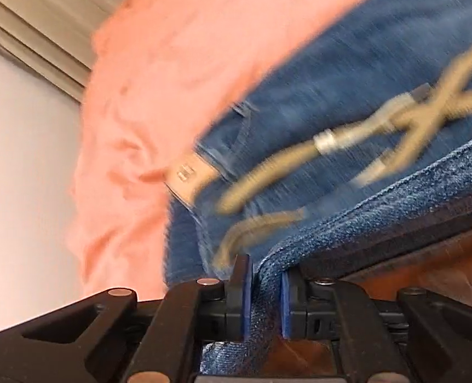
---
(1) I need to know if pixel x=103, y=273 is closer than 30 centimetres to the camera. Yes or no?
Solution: no
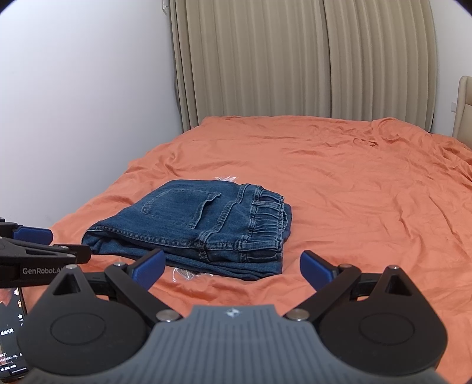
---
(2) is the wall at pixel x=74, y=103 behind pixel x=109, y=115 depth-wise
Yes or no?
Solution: no
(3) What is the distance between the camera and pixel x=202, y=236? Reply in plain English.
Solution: Around 30 centimetres.
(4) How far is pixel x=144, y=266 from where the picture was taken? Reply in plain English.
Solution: Estimated at 10 centimetres.
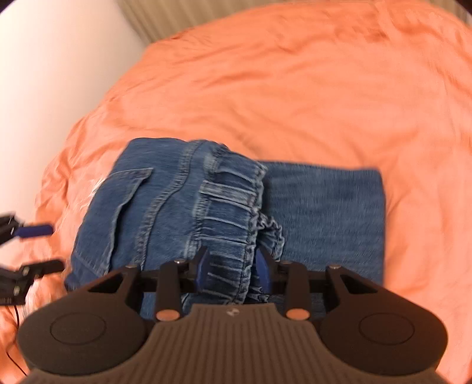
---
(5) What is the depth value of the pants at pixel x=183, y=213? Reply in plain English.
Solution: It's 21 centimetres away.
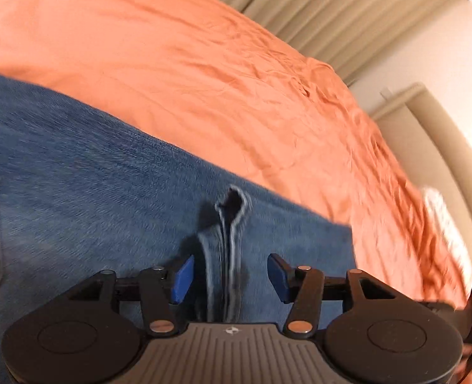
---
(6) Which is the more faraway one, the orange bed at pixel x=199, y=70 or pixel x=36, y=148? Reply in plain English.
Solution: The orange bed at pixel x=199, y=70 is further away.
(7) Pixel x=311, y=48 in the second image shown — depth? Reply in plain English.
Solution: Its depth is about 147 centimetres.
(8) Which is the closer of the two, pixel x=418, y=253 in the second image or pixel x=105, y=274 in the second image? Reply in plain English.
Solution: Pixel x=105, y=274 in the second image, I think.
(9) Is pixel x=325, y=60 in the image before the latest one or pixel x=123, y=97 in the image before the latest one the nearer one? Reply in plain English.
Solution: Pixel x=325, y=60 in the image before the latest one sits closer.
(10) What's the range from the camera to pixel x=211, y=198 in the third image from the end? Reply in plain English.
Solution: 41 centimetres from the camera.
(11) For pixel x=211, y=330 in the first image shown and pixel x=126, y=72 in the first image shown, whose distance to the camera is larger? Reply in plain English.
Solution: That would be pixel x=126, y=72 in the first image shown.
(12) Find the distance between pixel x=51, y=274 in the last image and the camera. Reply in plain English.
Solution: About 9 centimetres from the camera.
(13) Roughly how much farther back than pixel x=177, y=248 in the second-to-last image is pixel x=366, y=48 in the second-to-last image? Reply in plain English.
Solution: Approximately 15 centimetres.
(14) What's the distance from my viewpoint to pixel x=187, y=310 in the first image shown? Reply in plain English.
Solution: Maybe 9 centimetres.
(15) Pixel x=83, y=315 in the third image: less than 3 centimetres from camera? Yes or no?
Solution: no
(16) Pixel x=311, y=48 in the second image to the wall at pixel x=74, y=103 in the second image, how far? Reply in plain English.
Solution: About 179 centimetres apart.
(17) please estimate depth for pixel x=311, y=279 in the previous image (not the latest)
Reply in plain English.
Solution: That's 8 centimetres.
